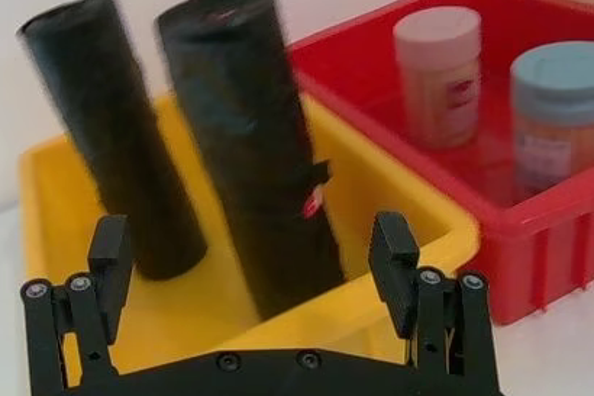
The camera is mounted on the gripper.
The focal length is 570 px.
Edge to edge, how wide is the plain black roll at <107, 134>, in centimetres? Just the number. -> 4.2
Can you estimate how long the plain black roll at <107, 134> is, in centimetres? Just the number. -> 15.8
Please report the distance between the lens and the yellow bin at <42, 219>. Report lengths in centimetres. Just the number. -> 32.0
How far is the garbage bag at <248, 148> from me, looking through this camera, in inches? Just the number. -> 8.5
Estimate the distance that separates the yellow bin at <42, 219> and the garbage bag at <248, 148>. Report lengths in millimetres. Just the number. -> 160
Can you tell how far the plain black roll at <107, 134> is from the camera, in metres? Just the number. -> 0.276
